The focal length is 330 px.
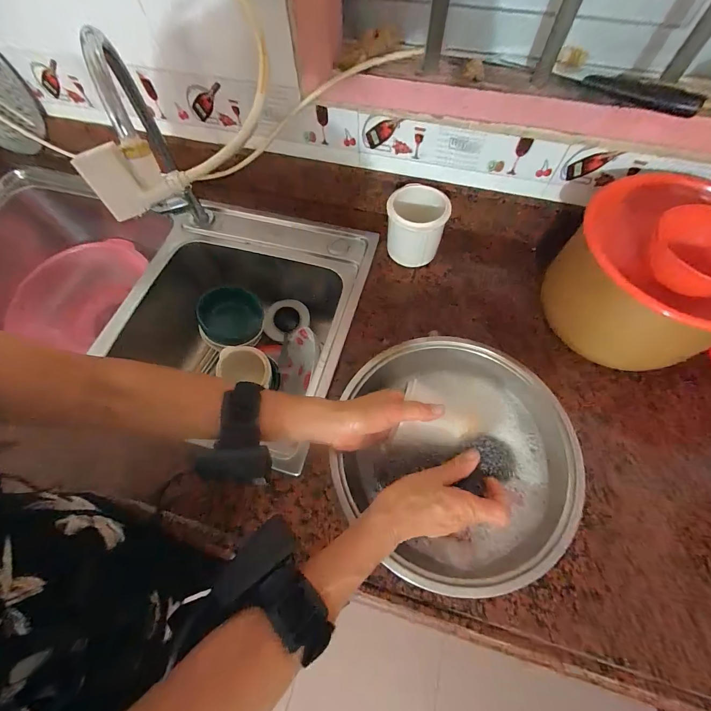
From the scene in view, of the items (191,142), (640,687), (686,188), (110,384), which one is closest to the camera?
(110,384)

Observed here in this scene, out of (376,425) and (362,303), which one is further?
(362,303)

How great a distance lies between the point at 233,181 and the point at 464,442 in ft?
1.990

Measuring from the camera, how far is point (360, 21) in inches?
20.36

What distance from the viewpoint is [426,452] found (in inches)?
14.20

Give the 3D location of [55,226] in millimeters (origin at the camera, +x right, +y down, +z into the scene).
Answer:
(-696, -299, 760)

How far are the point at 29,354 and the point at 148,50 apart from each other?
0.491 m

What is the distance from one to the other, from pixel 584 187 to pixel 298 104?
433mm

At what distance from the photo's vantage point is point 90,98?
56.8 cm

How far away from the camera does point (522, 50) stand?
1.543 feet

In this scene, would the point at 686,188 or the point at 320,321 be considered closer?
the point at 686,188

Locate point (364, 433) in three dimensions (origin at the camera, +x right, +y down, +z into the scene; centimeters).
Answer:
(1.0, 8.2, 34.7)

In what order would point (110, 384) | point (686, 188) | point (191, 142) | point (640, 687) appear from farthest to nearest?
1. point (191, 142)
2. point (686, 188)
3. point (640, 687)
4. point (110, 384)

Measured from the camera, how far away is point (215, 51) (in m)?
0.443

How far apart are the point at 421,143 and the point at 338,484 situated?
0.493m

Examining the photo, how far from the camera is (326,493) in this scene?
0.419 metres

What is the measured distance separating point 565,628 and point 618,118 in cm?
59.2

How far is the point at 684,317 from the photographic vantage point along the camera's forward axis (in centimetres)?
34.0

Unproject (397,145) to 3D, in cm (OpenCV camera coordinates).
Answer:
(6.4, -32.4, 50.4)

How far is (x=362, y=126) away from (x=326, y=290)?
29.0cm

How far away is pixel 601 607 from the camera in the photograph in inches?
14.30

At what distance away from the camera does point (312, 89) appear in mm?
471

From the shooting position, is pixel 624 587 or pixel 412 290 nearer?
pixel 624 587
